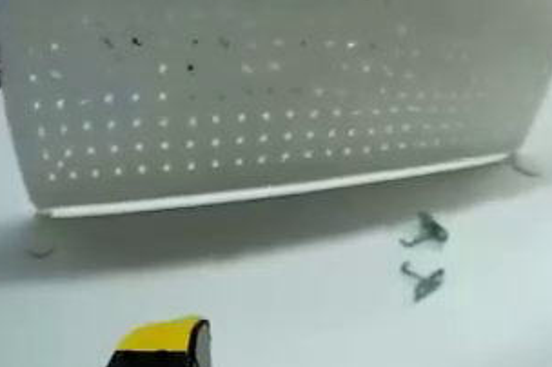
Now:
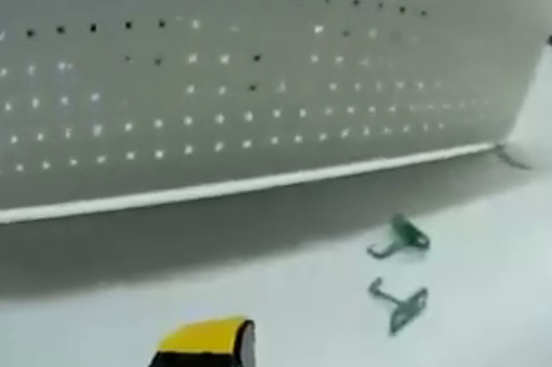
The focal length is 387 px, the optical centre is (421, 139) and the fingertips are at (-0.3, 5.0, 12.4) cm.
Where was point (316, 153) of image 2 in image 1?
[346, 164]
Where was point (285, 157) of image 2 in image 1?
[319, 167]
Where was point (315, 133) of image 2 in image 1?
[345, 148]
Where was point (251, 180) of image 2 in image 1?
[289, 186]
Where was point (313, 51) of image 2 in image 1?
[346, 84]
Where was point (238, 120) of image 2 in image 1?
[281, 139]
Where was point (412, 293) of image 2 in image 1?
[431, 278]
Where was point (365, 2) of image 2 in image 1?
[393, 45]
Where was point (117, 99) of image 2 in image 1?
[179, 122]
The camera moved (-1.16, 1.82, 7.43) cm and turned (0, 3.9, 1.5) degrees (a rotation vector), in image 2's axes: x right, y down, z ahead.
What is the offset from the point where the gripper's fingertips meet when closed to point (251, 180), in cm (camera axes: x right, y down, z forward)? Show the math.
Same point in image 1: (289, 186)
Lens distortion: too large to triangulate
Depth by eye ≈ 33.1 cm
Right of the camera ≈ -15.7 cm
Down from the camera ≈ 3.8 cm
From the fingertips = (right, down, depth) - fingertips = (-15.7, 3.8, 33.1) - (-0.3, 5.0, 12.4) = (-15.4, -1.2, 20.7) cm
Between the fingers? no
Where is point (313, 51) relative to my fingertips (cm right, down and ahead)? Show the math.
Same point in image 1: (346, 84)
Lens distortion: too large to triangulate
Depth by eye ≈ 30.5 cm
Right of the camera ≈ -9.0 cm
Down from the camera ≈ -7.2 cm
From the fingertips = (right, down, depth) - fingertips = (-9.0, -7.2, 30.5) - (-0.3, 5.0, 12.4) = (-8.7, -12.2, 18.1) cm
Between the fingers? no
